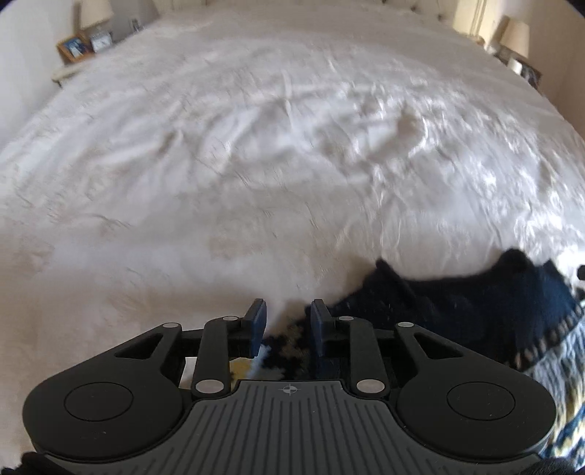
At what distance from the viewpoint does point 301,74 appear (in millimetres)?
406

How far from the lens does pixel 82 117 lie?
0.32 meters

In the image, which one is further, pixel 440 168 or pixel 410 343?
pixel 440 168

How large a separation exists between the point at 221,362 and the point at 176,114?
1.147 ft

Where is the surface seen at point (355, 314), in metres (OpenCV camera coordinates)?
(0.044, 0.047, 0.178)

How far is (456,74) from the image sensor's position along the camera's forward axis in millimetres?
546

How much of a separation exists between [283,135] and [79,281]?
258mm

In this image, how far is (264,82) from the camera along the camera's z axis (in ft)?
1.24

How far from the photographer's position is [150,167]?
0.25m

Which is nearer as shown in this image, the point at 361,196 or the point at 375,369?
the point at 375,369

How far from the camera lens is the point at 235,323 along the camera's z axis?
0.326 ft

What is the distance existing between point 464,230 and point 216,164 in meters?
0.26

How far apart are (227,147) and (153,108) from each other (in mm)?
171

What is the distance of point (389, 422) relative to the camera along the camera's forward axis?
49 mm

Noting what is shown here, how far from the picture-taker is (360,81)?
1.346 feet

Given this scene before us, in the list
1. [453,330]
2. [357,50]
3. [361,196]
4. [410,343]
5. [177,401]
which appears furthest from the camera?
[357,50]

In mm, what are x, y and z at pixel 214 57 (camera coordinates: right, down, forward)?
(-163, -394, 455)

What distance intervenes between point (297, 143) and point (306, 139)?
0.01 meters

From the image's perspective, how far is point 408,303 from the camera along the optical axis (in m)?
0.18

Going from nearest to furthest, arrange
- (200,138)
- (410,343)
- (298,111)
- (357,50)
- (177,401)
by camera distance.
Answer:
(177,401) < (410,343) < (200,138) < (298,111) < (357,50)

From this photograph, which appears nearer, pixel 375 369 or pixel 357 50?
pixel 375 369

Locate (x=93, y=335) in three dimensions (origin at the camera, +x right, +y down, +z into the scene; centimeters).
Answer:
(-14.7, 6.7, 15.4)

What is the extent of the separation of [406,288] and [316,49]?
59.5 centimetres
